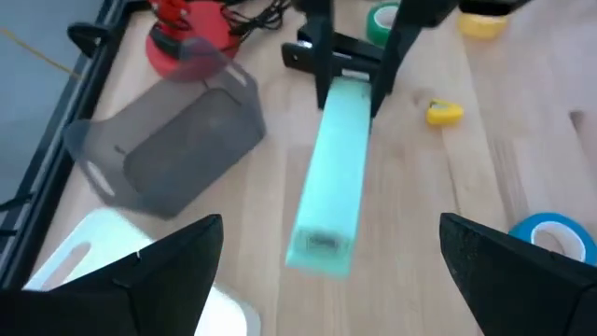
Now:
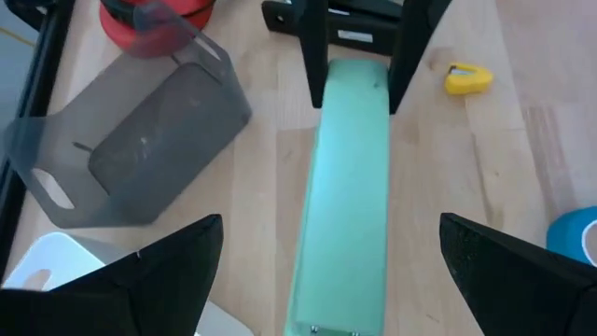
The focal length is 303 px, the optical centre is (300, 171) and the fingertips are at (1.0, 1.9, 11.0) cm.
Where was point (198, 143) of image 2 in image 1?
[217, 154]
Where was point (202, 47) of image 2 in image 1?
[232, 74]
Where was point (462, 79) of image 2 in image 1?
[439, 112]
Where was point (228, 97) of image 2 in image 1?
[246, 116]
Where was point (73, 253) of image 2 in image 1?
[114, 228]
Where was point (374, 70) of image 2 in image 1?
[363, 87]
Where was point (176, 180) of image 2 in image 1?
[199, 181]
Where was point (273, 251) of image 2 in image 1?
[278, 250]
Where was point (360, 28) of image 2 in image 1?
[359, 68]
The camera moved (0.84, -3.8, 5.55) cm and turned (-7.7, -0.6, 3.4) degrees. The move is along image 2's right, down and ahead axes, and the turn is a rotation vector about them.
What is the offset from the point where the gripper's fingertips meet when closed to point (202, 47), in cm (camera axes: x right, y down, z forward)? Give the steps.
Same point in image 1: (232, 74)
Lens distortion: small
Corrected for the turn = (232, 74) rotated by (7.7, 0.6, -3.4) degrees = (225, 32)
Parallax in x = 225 - 202 = 23 px
Pixels from centre = 225 - 300 = -75 px
Depth = (focal length · move right - pixels from centre · move ahead) / parallax = (303 · 0.84 - (-75) · 5.55) / 23 = (254.52 - (-416.25)) / 23 = 670.77 / 23 = 29.2 cm
Right of the camera = (x - centre x) · depth / focal length = (202 - 300) · 29.2 / 303 = -9.4 cm
Down from the camera = (y - centre y) · depth / focal length = (47 - 171) · 29.2 / 303 = -11.9 cm
Offset = (right, down, depth) - fingertips = (-9.4, -11.9, 29.2) - (1.0, 1.9, 11.0) = (-10.4, -13.8, 18.2) cm
Would the fingertips close on that exact spot? no
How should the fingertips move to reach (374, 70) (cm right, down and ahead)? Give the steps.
Same point in image 1: (363, 87)
Lens distortion: small
Corrected for the turn = (363, 87) rotated by (7.7, 0.6, -3.4) degrees = (363, 37)
Parallax in y = 37 - 70 = -33 px
Pixels from centre = 37 - 171 = -134 px
Depth = (focal length · move down - pixels from centre · move ahead) / parallax = (303 · (-3.8) - (-134) · 5.55) / (-33) = (-1151.4 - (-743.7)) / (-33) = -407.7 / (-33) = 12.4 cm
Right of the camera = (x - centre x) · depth / focal length = (374 - 300) · 12.4 / 303 = 3.0 cm
Down from the camera = (y - centre y) · depth / focal length = (70 - 171) · 12.4 / 303 = -4.1 cm
Offset = (right, down, depth) - fingertips = (3.0, -4.1, 12.4) - (1.0, 1.9, 11.0) = (2.0, -6.0, 1.4) cm
Would the fingertips close on that exact spot? no
